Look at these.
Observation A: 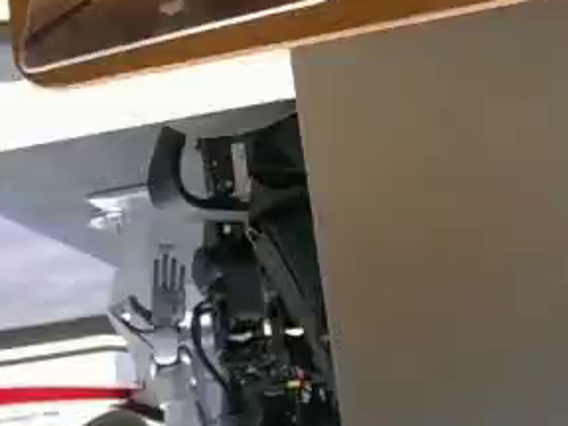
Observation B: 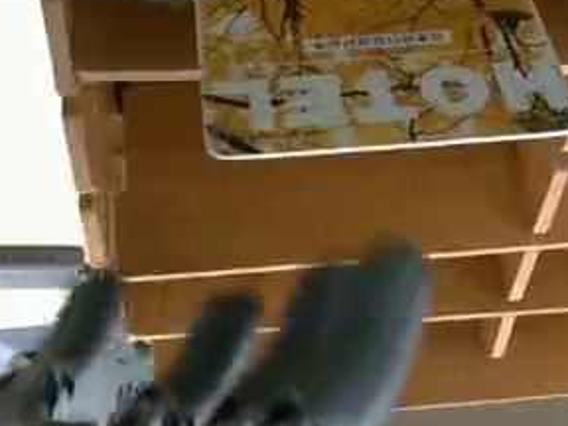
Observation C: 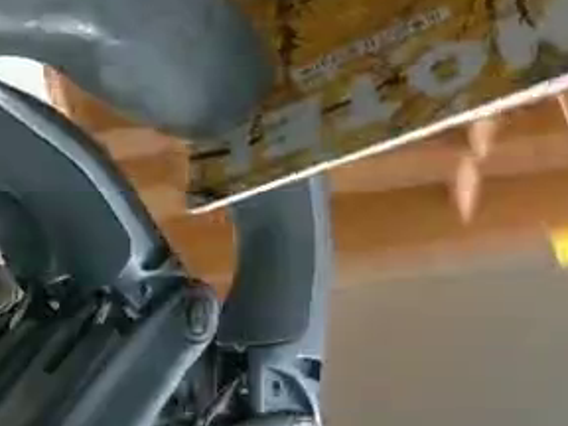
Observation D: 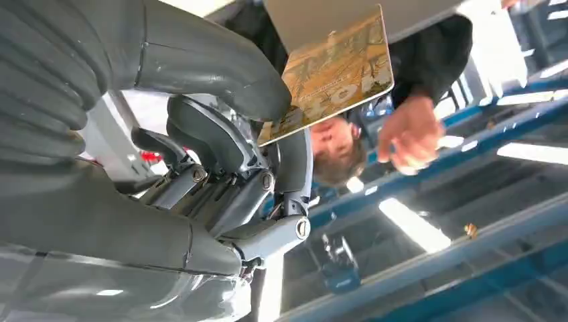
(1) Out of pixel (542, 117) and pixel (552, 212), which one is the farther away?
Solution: Pixel (542, 117)
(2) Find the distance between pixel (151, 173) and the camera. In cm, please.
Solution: 147.8 centimeters
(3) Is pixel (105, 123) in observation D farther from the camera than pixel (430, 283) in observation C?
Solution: Yes
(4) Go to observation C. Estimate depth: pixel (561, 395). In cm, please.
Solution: 43.1 centimeters
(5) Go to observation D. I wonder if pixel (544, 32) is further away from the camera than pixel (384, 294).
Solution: Yes
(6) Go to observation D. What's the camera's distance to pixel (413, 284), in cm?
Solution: 233.3 centimeters
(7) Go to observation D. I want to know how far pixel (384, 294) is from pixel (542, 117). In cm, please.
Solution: 345.7 centimeters
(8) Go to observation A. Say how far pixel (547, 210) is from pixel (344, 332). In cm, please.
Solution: 9.7 centimeters
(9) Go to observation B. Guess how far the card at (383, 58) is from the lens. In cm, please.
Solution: 13.3 centimeters
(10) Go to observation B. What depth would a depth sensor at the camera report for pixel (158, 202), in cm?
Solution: 21.2 centimeters
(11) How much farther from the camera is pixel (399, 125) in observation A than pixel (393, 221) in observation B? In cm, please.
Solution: 17.1 centimeters
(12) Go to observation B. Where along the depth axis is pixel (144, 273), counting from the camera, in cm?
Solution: 20.5 centimeters
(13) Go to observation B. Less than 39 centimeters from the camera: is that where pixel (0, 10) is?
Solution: Yes
